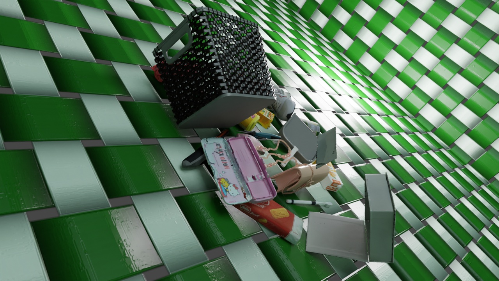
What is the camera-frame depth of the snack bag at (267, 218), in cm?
91.4
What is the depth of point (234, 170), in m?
0.889
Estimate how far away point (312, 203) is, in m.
1.067
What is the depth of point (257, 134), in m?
1.138
